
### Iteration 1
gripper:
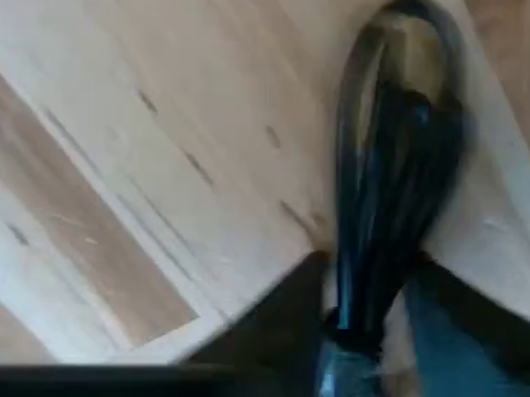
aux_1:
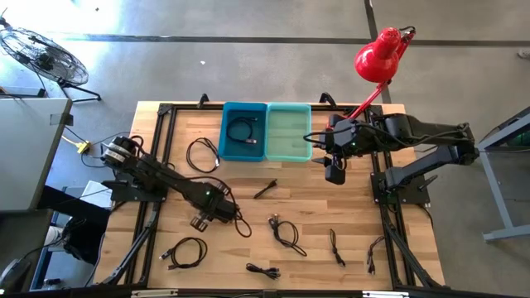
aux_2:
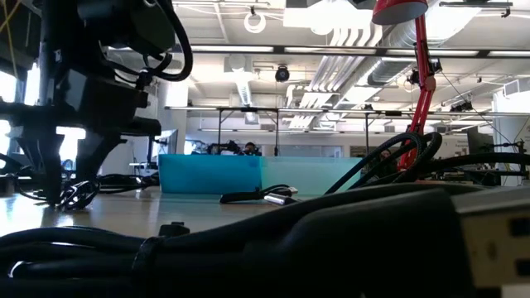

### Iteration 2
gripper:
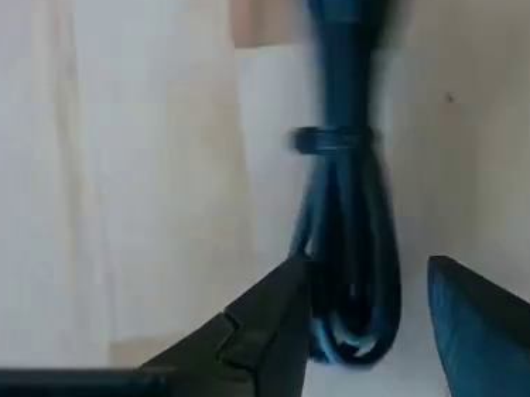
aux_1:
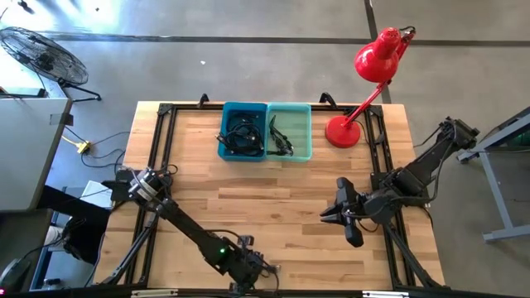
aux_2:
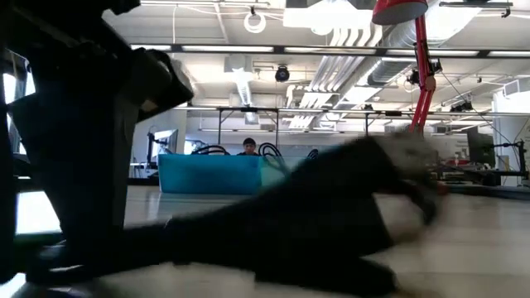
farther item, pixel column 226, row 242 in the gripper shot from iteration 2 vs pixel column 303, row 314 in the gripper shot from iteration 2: pixel column 226, row 242 in the gripper shot from iteration 2
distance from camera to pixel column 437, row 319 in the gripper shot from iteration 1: 7.8 centimetres
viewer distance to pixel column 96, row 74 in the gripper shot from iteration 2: 12.6 centimetres
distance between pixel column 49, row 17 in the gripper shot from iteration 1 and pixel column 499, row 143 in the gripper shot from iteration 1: 9.4 centimetres
